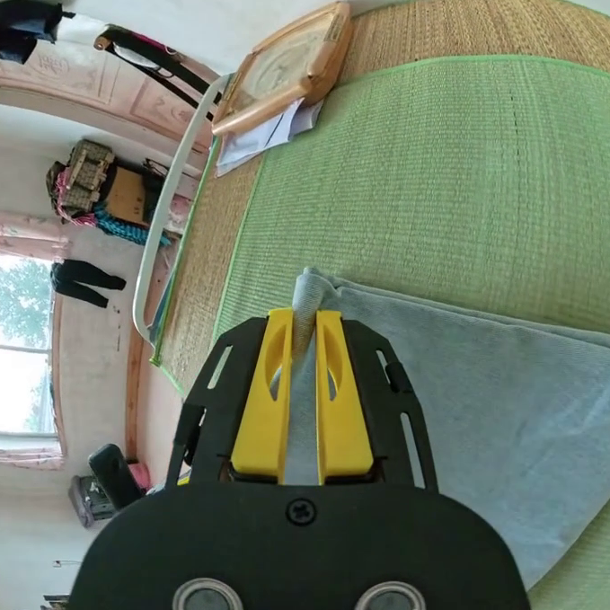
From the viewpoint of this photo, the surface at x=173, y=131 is 1.6 m away.
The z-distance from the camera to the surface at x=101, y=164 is 1.6 m.
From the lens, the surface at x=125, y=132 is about 1.4 m away.
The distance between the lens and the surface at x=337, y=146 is 0.4 m.
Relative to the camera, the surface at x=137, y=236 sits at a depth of 2.3 m.
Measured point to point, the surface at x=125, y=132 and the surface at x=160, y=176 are 0.6 m apart.
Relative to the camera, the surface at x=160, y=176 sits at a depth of 2.0 m.
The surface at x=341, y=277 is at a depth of 0.4 m.
